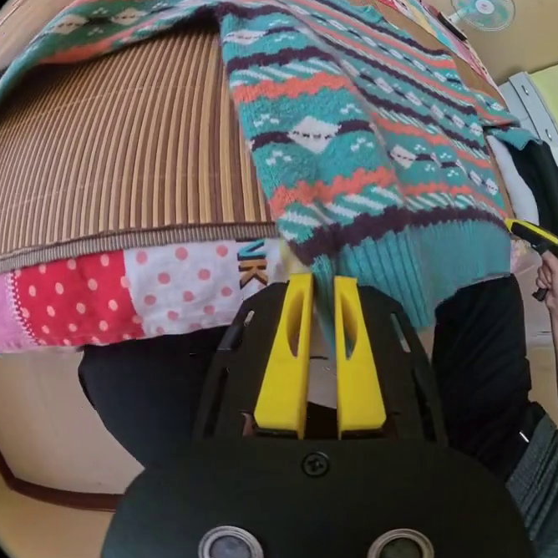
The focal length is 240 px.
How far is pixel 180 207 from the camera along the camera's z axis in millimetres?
186

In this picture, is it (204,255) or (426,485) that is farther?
(204,255)

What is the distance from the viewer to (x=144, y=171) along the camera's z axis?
17.8 cm

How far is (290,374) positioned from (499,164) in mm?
824

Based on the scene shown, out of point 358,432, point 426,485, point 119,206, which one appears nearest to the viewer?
point 426,485

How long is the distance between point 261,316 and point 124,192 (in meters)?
0.17

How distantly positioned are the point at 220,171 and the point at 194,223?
5.5cm

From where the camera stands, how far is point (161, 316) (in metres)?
0.20

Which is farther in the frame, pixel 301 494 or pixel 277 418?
pixel 277 418

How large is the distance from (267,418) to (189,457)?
0.03 meters

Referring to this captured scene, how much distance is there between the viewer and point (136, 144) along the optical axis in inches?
6.95

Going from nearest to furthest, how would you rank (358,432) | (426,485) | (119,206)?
(426,485), (358,432), (119,206)

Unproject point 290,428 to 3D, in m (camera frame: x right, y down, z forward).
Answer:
(0.002, 0.043, 0.061)

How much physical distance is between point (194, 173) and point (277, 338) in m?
0.17

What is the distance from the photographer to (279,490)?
41 millimetres

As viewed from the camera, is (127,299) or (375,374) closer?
(375,374)

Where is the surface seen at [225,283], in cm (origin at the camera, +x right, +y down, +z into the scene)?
(-4.7, 0.4, 20.9)

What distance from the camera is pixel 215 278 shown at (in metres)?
0.20

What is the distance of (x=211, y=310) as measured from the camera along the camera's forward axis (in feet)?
0.71

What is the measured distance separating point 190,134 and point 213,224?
0.09 m

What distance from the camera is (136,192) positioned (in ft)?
0.57

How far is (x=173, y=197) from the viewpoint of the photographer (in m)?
0.18

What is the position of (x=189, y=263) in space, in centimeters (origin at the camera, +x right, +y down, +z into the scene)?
(-7.5, -1.3, 19.4)
